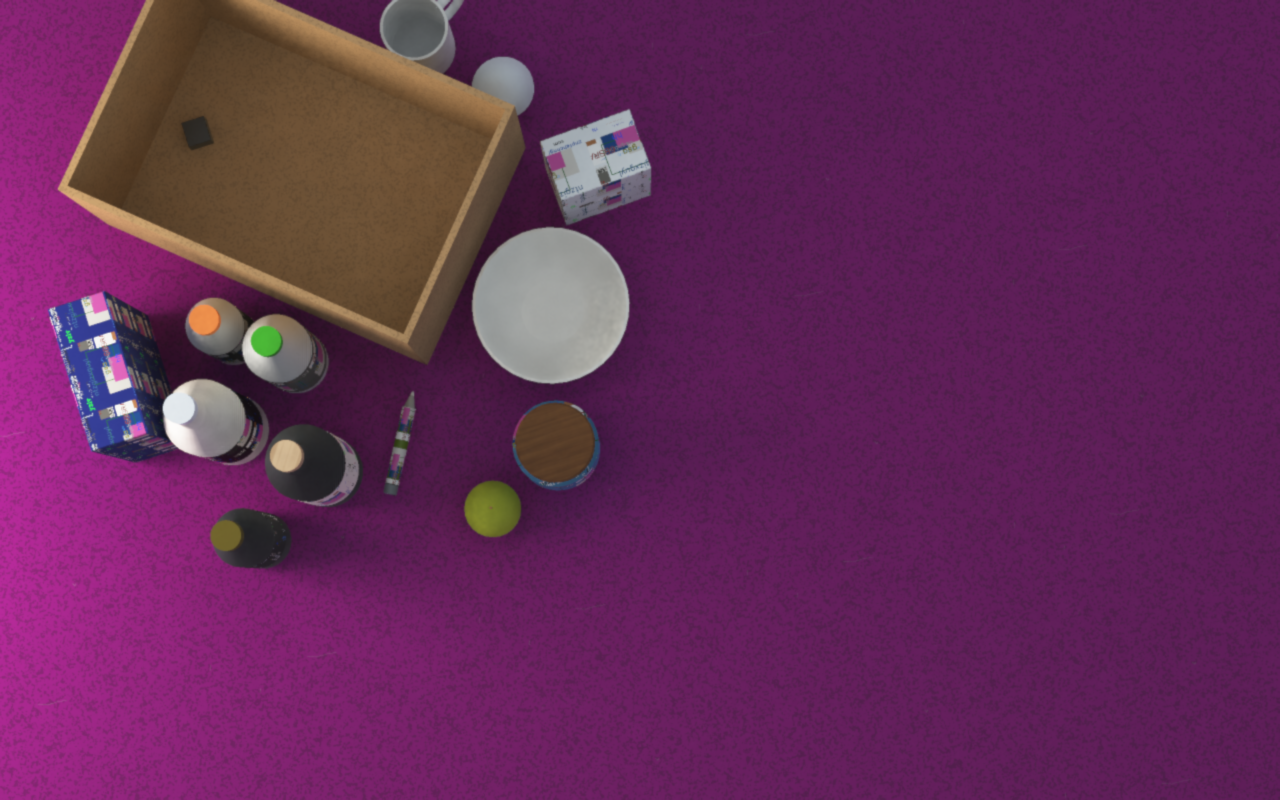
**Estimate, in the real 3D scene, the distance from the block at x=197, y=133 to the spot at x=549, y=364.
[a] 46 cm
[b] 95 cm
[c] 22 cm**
a

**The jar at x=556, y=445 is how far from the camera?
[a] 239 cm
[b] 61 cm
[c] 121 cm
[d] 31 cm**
a

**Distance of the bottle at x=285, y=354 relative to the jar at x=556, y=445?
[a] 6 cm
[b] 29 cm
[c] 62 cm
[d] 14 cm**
b

